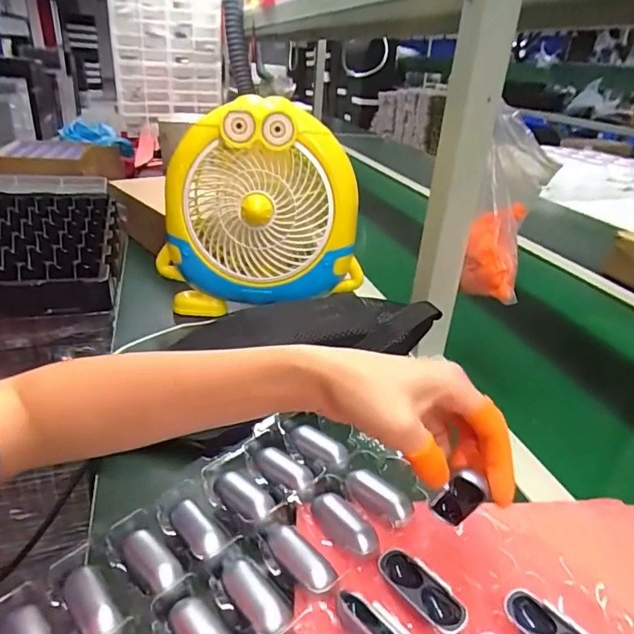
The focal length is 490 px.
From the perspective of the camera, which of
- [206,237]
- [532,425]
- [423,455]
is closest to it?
[423,455]

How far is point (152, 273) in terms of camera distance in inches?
31.76

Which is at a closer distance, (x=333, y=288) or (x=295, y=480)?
(x=295, y=480)

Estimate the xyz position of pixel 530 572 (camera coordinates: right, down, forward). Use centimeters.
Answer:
(13.5, 16.2, 31.2)

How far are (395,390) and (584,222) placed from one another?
1649 mm

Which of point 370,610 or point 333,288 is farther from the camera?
point 333,288

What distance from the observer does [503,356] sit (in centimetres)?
84.5

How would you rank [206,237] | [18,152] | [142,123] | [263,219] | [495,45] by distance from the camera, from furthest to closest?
[142,123], [18,152], [206,237], [263,219], [495,45]

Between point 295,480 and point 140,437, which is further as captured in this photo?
point 295,480

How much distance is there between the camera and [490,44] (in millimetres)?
441

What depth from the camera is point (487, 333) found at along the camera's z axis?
33.13 inches

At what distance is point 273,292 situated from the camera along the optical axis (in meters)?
0.652

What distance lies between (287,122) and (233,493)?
40.4cm

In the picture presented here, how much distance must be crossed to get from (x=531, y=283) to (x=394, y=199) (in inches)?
31.59

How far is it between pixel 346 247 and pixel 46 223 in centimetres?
50.1

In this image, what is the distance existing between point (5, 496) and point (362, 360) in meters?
0.637

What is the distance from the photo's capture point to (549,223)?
168.0 centimetres

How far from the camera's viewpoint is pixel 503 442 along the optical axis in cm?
28.5

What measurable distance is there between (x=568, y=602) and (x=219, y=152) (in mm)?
550

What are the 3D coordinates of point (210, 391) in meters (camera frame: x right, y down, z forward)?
(-0.069, 0.048, 0.320)

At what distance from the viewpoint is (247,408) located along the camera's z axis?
321 mm

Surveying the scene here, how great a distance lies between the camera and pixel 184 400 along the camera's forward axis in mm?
325

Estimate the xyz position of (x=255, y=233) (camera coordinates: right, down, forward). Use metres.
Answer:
(-0.078, -0.105, 0.623)
